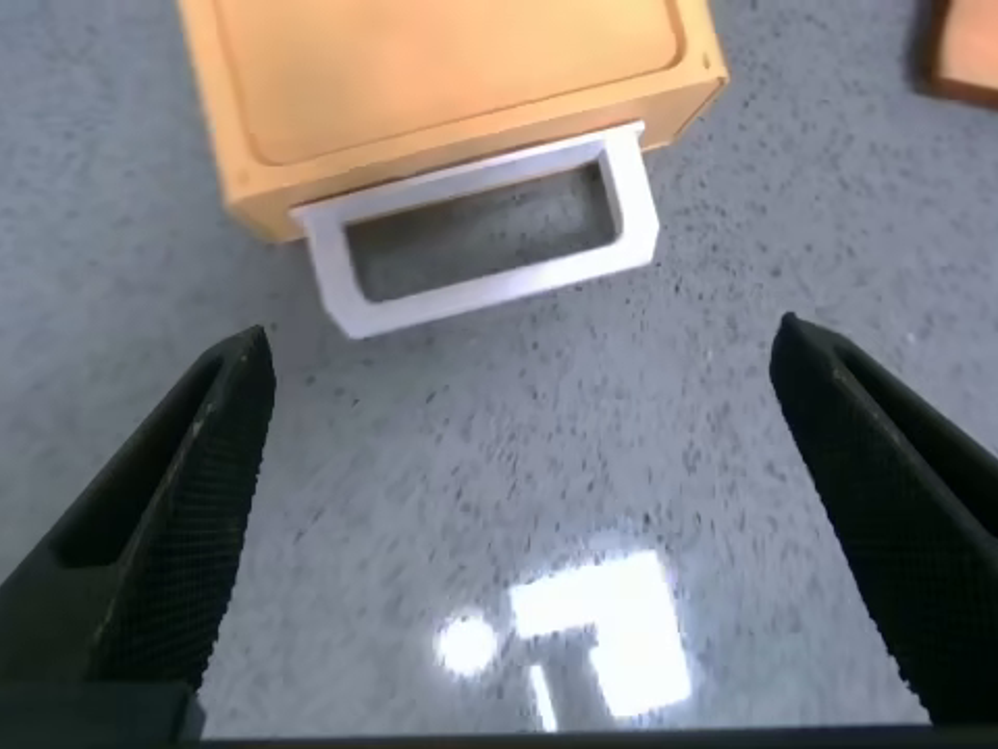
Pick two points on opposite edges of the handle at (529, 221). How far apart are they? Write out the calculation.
Physical size ~ 14.5 cm
Endpoints: (316, 275), (649, 192)
Size in the image = sqrt((649 - 316)**2 + (275 - 192)**2) = 343 px
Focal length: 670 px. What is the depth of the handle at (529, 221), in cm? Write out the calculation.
Depth = focal length * physical size / size in the image = 670 * 14.5 / 343 = 28.3 cm
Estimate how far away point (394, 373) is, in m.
0.323
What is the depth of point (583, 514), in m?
0.322
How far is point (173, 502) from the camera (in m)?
0.079
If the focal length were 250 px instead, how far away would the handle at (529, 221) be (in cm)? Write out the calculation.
Depth = focal length * physical size / size in the image = 250 * 14.5 / 343 = 10.6 cm
